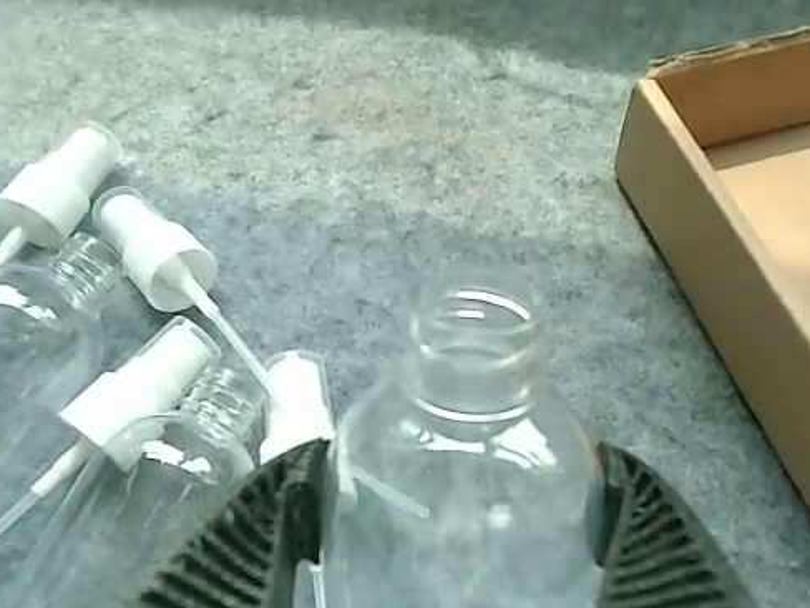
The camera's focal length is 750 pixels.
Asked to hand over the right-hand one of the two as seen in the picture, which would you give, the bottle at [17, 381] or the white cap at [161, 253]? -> the white cap
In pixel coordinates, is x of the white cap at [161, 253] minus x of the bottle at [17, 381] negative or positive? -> positive
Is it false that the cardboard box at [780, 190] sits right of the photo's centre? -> no
